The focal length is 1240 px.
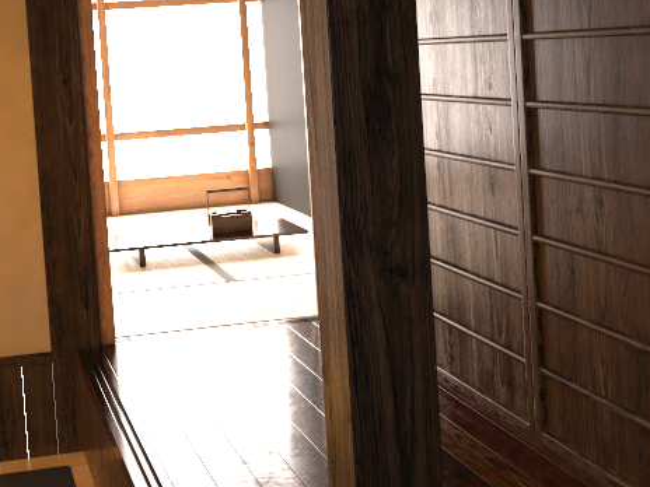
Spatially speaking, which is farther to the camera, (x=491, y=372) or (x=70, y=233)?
(x=70, y=233)

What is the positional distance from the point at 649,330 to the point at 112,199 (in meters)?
6.71

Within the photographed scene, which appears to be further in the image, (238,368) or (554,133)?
(238,368)

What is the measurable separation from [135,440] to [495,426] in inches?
44.8

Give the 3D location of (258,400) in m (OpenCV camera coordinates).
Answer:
(-0.23, 0.54, 4.37)

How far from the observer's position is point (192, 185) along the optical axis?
31.4 ft

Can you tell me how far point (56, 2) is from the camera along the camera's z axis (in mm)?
5013

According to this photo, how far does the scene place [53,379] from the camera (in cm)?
523

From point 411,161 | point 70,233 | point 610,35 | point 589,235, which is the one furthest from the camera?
point 70,233

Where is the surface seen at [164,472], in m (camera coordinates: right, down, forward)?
(-0.47, 0.67, 3.69)

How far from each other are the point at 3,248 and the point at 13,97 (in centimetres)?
63

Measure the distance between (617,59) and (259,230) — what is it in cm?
456

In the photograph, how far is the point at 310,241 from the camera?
7.73 meters

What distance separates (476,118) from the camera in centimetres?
395

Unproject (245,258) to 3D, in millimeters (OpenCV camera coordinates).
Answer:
(-462, 84, 7251)

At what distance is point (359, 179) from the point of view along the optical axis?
4.58 feet

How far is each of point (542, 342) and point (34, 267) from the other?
92.7 inches

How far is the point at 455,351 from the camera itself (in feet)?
14.3

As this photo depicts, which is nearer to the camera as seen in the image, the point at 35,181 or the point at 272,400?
the point at 272,400

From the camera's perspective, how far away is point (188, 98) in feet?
45.1

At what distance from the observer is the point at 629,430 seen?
10.7 feet

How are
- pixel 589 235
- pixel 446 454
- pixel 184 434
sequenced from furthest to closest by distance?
pixel 184 434 → pixel 446 454 → pixel 589 235

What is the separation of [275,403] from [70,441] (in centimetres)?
135
